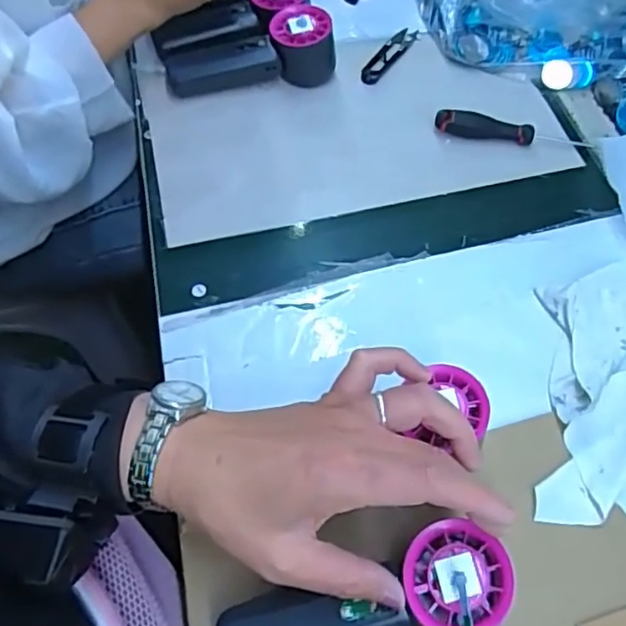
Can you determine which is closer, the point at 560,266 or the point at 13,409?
the point at 13,409

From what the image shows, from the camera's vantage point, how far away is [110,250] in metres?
0.684

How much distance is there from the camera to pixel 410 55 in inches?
23.60

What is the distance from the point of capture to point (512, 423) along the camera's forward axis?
1.330ft

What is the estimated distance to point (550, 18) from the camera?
0.579m

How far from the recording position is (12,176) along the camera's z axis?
0.505 m

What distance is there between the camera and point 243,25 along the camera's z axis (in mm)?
567

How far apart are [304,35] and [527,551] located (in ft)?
1.484

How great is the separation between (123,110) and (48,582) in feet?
1.387

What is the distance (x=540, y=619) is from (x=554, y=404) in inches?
5.30

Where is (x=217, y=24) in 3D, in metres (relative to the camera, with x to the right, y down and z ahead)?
(-0.092, -0.281, 0.571)

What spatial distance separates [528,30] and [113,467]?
551 millimetres

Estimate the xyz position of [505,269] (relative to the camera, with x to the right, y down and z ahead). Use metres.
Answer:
(0.157, -0.036, 0.467)

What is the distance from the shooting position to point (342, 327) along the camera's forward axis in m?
0.447

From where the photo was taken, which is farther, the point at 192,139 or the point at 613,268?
the point at 192,139

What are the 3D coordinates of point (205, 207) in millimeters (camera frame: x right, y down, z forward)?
(-87, -88, 498)

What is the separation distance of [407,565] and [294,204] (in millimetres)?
295

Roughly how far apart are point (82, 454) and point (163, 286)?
17.7 centimetres

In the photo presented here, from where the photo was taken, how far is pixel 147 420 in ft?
1.039

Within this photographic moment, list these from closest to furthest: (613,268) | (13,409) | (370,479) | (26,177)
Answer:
1. (370,479)
2. (13,409)
3. (613,268)
4. (26,177)

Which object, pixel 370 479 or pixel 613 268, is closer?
pixel 370 479

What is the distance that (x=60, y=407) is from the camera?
0.325 meters

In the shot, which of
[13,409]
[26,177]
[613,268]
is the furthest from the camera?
[26,177]
